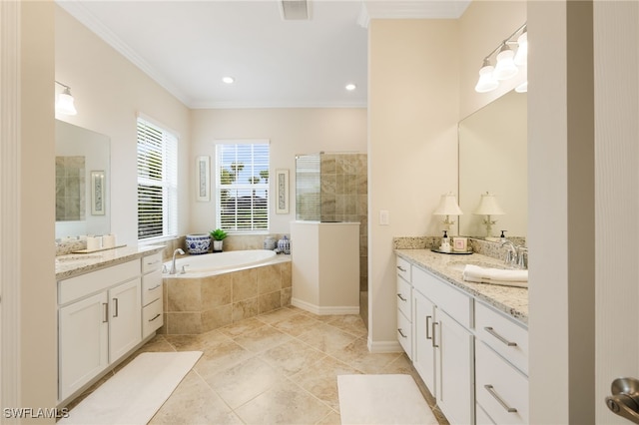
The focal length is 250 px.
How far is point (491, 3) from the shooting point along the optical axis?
6.01ft

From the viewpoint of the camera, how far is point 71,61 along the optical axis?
2180 millimetres

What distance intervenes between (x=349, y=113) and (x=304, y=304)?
305 cm

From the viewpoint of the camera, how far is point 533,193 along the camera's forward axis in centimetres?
61

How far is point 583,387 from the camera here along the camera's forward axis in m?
0.50

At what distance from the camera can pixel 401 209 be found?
89.0 inches

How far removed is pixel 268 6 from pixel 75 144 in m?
2.07

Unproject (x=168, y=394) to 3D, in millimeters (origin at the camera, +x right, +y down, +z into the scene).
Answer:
(-1029, 1240, 1727)

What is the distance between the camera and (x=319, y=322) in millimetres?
2844

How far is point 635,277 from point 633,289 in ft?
0.07

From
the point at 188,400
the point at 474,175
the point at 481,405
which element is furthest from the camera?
the point at 474,175

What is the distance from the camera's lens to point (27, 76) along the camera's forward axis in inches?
30.6

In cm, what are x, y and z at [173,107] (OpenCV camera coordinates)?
(-214, -154, 371)

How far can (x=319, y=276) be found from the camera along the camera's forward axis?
3.13 metres

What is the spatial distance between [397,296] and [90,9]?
3698mm

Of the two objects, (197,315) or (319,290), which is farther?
(319,290)

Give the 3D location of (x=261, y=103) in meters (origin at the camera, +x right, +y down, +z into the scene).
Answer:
(-0.95, -1.77, 4.11)

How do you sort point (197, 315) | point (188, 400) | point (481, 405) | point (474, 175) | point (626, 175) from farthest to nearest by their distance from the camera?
point (197, 315) → point (474, 175) → point (188, 400) → point (481, 405) → point (626, 175)

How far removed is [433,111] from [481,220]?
103cm

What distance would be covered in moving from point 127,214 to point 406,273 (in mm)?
2997

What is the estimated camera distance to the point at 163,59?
117 inches

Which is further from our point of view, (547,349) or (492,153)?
(492,153)

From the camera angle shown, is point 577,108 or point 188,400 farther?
point 188,400
